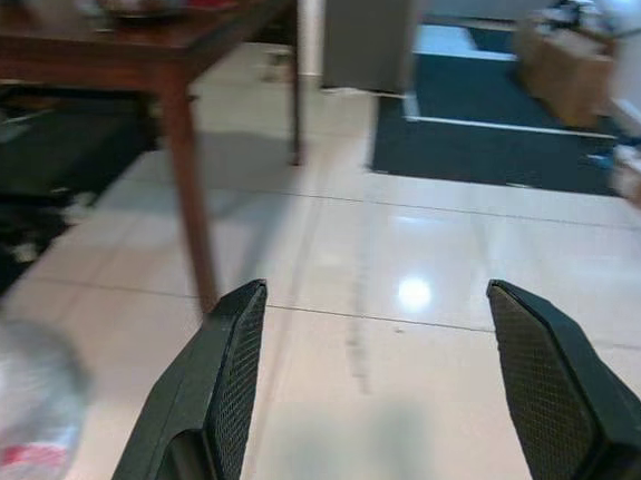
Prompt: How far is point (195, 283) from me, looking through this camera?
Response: Roughly 86.8 cm

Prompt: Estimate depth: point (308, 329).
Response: Roughly 109.1 cm

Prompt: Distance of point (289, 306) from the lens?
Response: Roughly 114.2 cm

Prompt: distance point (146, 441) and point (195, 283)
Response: Roughly 83.1 cm

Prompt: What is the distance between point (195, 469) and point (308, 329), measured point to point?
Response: Roughly 103.5 cm

